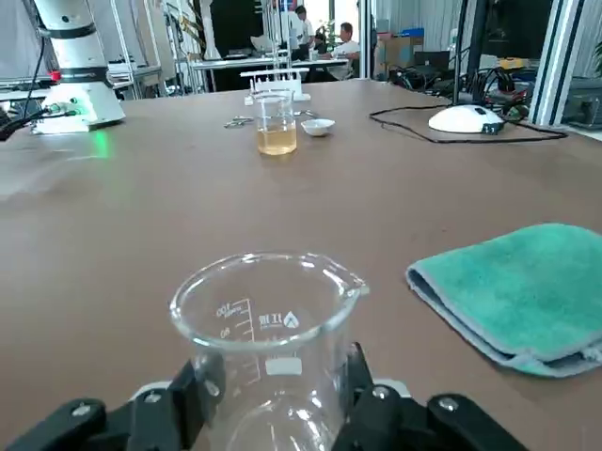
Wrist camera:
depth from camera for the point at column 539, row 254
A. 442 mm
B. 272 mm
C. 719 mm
B. 272 mm
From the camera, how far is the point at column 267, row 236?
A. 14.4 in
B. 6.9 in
A. 14.4 in
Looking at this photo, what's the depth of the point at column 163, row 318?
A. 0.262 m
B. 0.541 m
A. 0.262 m
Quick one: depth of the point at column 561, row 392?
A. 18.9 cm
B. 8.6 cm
A. 18.9 cm
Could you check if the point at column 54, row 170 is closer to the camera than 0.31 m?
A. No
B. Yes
A. No
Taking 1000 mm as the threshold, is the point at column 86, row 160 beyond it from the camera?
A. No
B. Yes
A. No
